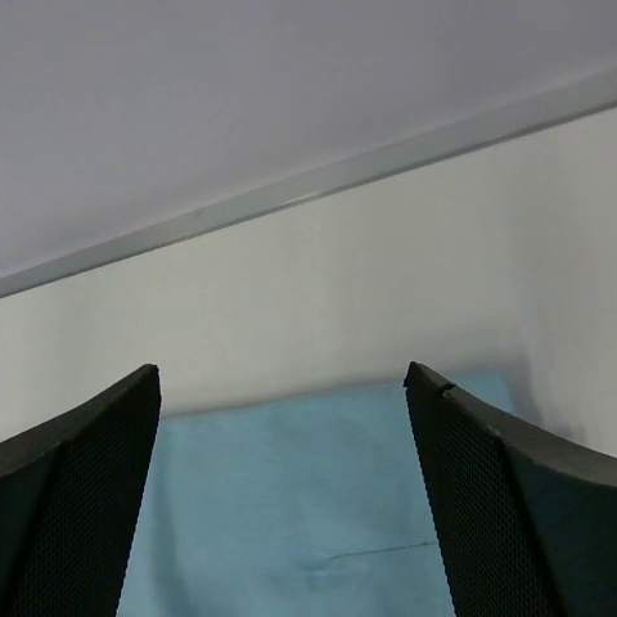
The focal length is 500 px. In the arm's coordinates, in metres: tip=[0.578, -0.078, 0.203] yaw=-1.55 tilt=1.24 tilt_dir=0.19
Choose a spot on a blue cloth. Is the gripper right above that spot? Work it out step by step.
Blue cloth: pixel (286, 507)
Where the gripper would land: (416, 432)
Offset right in the image ~ -0.091 m
Offset up in the image ~ -0.043 m
Image right, in the arm's axes = (cos(yaw), sin(yaw)) = (cos(-1.55), sin(-1.55)) = (0.021, -1.000)
Image up, in the arm's axes = (-sin(yaw), cos(yaw)) = (1.000, 0.021)
Move = offset right * image right + offset up * image up = -0.091 * (0.021, -1.000) + (-0.043) * (1.000, 0.021) = (-0.045, 0.090) m
New position = tip + move = (0.578, -0.078) + (-0.045, 0.090) = (0.533, 0.012) m
Length of the move = sqrt((-0.045)**2 + 0.090**2) = 0.101 m
Lined up (within 0.02 m)? 0.101 >= 0.02, so no
